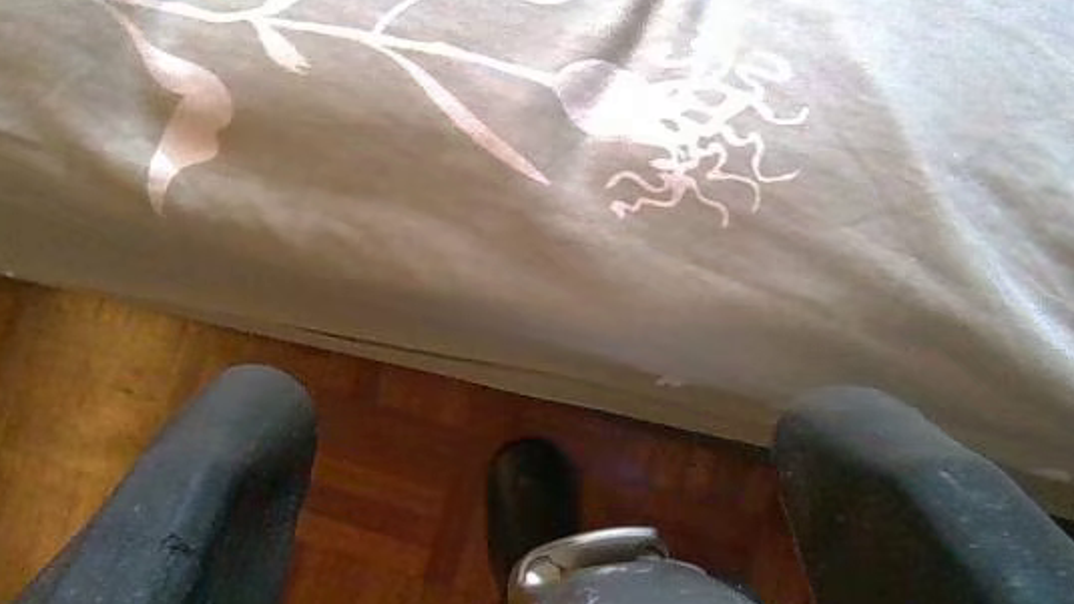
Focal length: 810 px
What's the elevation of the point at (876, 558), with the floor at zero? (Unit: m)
0.606
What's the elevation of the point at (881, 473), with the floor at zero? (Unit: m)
0.607
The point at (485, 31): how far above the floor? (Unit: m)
0.458
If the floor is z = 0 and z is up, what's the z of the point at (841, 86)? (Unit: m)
0.459
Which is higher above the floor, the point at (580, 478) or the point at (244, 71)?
point at (244, 71)
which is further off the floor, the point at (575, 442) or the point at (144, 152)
point at (144, 152)
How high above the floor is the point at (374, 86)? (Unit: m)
0.456
